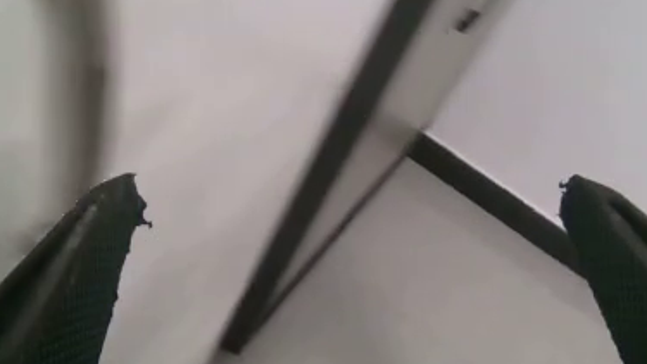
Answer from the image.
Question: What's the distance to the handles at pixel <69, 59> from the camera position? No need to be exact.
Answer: Roughly 0.18 m.

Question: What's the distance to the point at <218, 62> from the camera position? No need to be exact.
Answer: Roughly 0.28 m.

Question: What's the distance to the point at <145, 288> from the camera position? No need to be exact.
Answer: Roughly 0.31 m.

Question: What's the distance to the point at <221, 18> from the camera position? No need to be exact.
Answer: Roughly 0.26 m.

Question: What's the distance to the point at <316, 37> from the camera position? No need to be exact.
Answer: Roughly 0.38 m.

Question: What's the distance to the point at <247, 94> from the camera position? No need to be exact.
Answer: Roughly 0.32 m.

